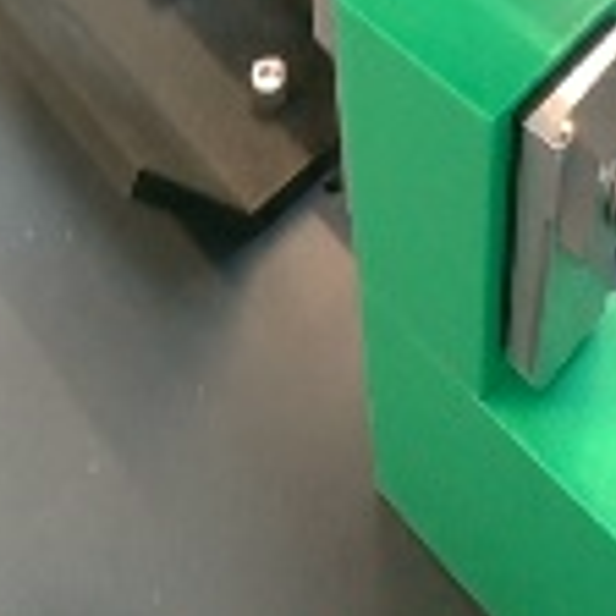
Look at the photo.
Input: Let me know the depth of the point at (261, 481). Report lengths in cm. No need to be exact.
Output: About 20 cm
Input: What is the Euclidean distance between the point at (404, 255) and the point at (261, 481)? Report lengths in cm. No need to be exact.
Output: About 7 cm
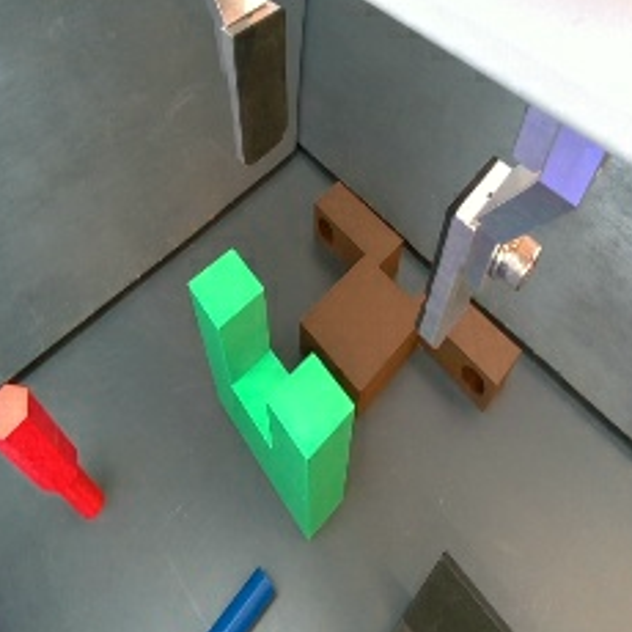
Input: Let me know the depth of the point at (188, 23). Report lengths in cm. No need to be exact.
Output: About 36 cm
Input: What is the Euclidean distance between the point at (188, 23) and the point at (67, 45)? Report lengths in cm. No need to be exact.
Output: About 10 cm
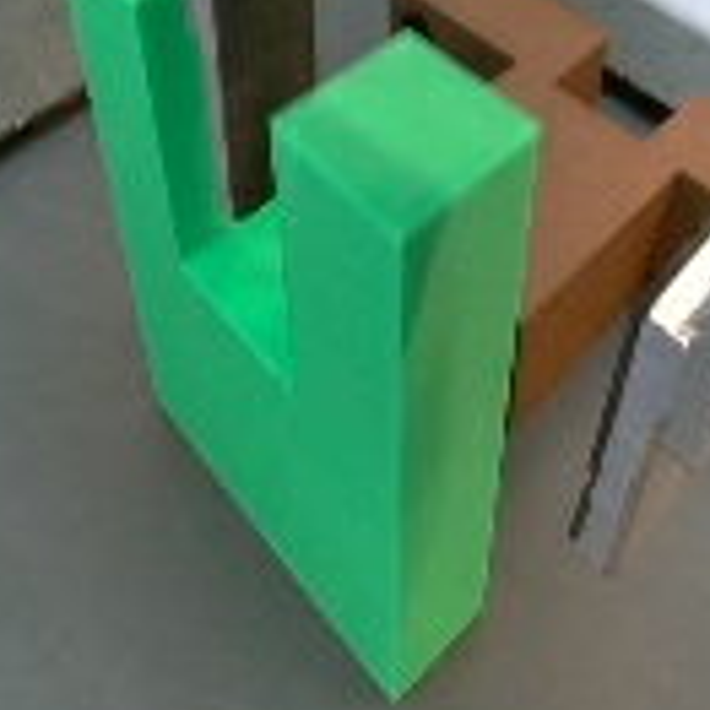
Input: Let me know the depth of the point at (300, 62). Report lengths in cm. No need to be exact.
Output: About 18 cm
Input: What is the Euclidean distance between the point at (425, 609) and the point at (696, 528)? Report lengths in cm. No need to be exact.
Output: About 8 cm
